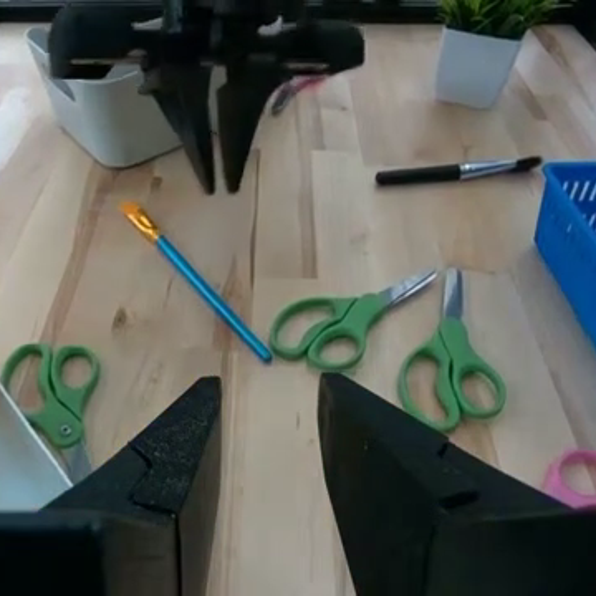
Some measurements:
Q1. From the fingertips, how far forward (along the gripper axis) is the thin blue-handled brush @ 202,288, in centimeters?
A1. 23.9 cm

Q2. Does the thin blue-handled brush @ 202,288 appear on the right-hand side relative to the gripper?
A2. no

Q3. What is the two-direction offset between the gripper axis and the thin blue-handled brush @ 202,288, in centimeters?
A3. left 2.3 cm; down 5.7 cm

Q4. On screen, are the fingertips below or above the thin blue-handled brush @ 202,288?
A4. below

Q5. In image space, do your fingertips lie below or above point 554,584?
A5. above

